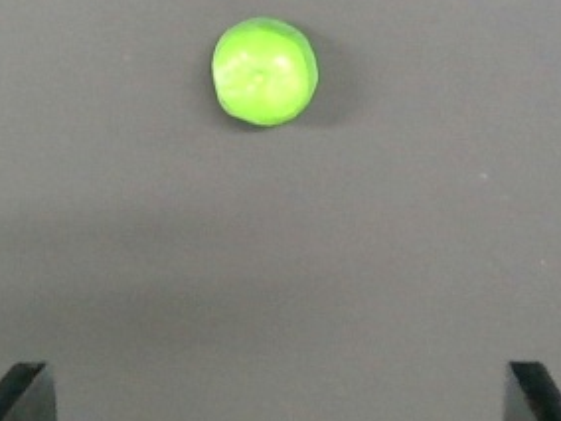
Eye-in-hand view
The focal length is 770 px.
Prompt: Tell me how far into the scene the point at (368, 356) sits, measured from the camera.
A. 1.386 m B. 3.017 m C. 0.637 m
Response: C

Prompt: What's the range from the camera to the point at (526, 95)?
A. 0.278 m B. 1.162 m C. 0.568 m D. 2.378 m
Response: C

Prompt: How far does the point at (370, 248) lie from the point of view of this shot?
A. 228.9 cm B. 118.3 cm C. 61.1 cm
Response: C

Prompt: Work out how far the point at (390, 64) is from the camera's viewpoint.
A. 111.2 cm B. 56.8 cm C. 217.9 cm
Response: B

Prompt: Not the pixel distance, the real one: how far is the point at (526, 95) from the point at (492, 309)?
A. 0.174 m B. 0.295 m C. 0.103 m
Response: A

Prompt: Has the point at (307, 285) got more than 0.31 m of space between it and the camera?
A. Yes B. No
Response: A

